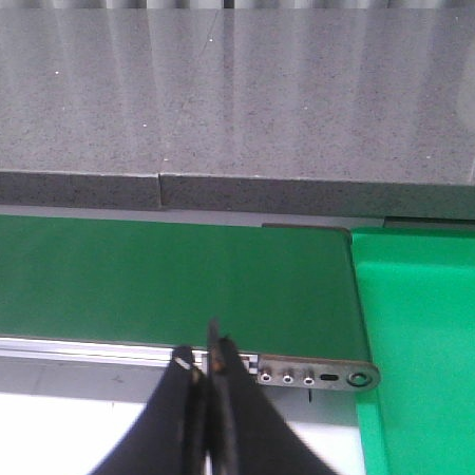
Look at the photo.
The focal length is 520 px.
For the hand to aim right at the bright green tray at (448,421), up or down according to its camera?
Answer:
Down.
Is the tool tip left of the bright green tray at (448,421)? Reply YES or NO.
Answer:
YES.
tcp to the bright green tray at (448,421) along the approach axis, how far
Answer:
~22.2 cm.
